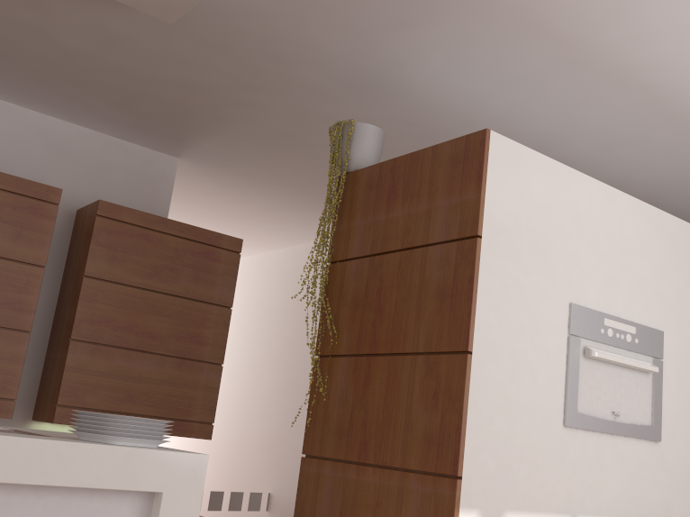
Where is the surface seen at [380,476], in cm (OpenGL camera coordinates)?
(13, -77, -284)

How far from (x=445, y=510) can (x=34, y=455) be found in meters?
1.30

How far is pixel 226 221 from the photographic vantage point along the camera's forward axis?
6.52m

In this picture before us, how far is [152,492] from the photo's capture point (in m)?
2.02

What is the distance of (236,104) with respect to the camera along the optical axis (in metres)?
4.16

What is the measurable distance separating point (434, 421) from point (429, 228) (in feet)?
2.32

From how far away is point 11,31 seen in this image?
3671mm

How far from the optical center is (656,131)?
382cm

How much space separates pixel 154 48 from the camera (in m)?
3.65

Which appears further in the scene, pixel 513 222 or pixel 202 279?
pixel 202 279

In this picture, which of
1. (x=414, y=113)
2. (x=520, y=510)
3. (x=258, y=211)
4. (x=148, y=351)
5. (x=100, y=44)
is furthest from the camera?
(x=258, y=211)

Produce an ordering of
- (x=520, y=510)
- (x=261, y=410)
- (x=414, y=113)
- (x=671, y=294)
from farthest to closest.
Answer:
(x=261, y=410) → (x=414, y=113) → (x=671, y=294) → (x=520, y=510)

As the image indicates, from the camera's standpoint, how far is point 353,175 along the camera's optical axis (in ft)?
11.2

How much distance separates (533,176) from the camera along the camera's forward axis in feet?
9.62

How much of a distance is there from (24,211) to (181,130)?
973mm

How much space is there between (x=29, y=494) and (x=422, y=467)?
1.29 m

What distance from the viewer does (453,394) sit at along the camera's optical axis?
2641mm

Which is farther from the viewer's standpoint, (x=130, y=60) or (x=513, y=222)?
(x=130, y=60)

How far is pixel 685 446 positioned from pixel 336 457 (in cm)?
149

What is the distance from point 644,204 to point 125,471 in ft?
7.88

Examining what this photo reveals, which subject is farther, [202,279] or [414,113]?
[202,279]

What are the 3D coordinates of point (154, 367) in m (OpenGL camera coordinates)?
(-1.05, -0.61, -4.49)

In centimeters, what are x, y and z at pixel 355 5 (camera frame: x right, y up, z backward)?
(4, 98, -307)
